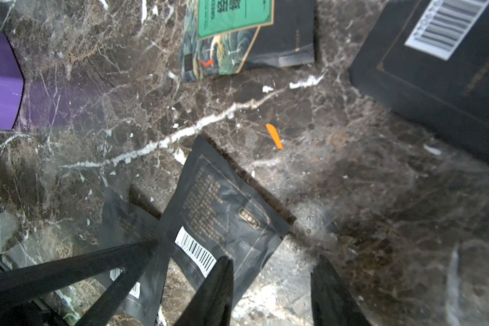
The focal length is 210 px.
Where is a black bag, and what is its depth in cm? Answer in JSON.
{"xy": [217, 219], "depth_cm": 13.2}
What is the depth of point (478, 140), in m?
0.075
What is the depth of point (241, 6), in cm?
11.1
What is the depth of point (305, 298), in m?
0.110
